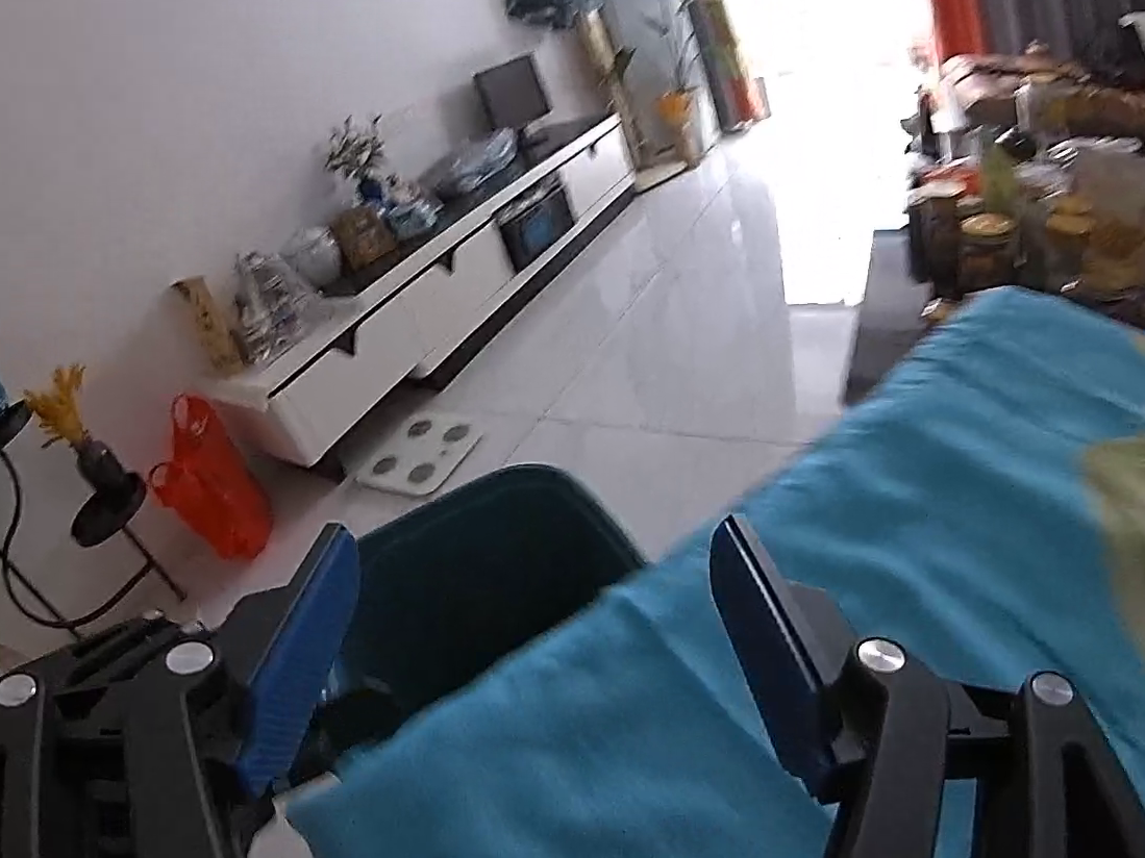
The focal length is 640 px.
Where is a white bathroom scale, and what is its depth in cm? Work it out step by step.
Pixel: (422, 453)
Edge pixels: (382, 492), (462, 419)
Span in pixels = sqrt((462 - 382)^2 + (492 - 419)^2) = 108 px
Physical span: about 28.2 cm
Depth = focal length * physical span / span in pixels = 640 * 28.2 / 108 = 167.1 cm
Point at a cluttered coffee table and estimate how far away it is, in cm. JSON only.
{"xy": [1036, 226], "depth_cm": 67.1}
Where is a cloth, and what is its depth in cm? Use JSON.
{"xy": [944, 590], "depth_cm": 17.8}
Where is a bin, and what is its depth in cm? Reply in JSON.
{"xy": [468, 568], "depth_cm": 39.4}
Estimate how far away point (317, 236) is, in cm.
170.0
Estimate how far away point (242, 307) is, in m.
1.533
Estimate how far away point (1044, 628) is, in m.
0.148
